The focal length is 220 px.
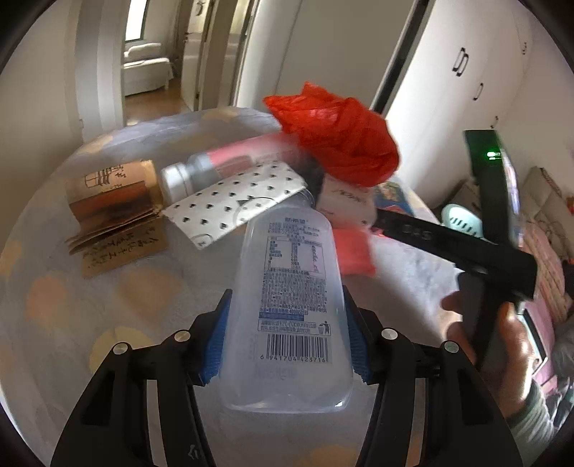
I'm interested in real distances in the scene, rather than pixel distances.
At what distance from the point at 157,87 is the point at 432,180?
3.679 m

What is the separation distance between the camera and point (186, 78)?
198.0 centimetres

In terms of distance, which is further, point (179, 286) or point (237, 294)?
point (179, 286)

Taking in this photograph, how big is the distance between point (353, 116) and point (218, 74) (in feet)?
6.654

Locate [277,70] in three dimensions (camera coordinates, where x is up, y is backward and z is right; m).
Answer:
(0.767, -0.805, -0.047)

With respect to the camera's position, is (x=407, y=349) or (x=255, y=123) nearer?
(x=407, y=349)

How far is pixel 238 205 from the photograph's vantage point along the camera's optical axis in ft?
0.419

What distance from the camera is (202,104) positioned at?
1.788m

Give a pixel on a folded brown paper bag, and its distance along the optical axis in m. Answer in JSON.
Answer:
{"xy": [115, 212], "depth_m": 0.136}

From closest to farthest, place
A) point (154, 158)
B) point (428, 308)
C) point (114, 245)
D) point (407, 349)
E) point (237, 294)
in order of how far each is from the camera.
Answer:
point (407, 349) < point (237, 294) < point (114, 245) < point (428, 308) < point (154, 158)

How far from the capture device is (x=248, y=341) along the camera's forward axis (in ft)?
0.261

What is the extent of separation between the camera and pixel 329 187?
7.31 inches

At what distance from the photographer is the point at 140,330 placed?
0.111 m

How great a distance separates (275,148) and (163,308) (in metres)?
0.161

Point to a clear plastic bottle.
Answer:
(291, 287)

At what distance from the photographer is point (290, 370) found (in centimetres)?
7.2

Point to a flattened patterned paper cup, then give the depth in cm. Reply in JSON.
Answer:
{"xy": [233, 205], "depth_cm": 12.6}

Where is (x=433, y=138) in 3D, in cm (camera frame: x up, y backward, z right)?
(45.5, -77.2, 66.9)

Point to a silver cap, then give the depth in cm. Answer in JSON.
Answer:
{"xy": [176, 182], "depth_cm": 14.0}

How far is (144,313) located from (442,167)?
1.557 m

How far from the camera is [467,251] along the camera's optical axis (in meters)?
0.102
